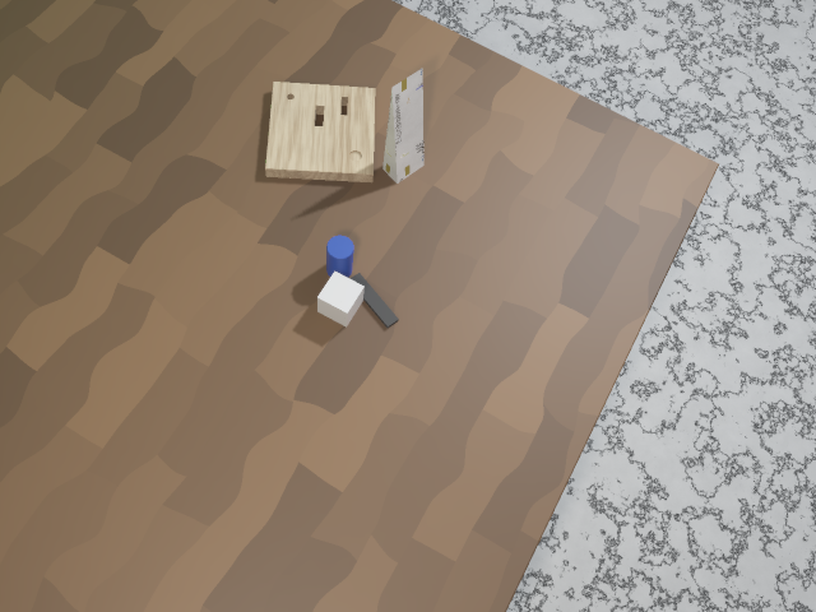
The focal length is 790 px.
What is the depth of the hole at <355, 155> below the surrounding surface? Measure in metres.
0.003
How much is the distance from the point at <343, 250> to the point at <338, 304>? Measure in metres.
0.065
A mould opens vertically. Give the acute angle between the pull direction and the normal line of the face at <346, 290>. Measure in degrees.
0
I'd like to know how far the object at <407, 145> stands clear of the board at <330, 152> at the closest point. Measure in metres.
0.013
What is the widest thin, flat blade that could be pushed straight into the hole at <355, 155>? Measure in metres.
0.017
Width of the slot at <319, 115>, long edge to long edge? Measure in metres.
0.012
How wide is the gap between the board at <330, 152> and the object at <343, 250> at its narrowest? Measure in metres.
0.118
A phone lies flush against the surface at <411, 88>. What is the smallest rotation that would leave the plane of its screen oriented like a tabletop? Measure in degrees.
80
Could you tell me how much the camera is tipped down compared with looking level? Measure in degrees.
64
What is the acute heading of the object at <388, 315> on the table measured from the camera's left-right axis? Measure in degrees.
51
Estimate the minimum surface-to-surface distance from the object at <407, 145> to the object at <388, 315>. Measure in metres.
0.148
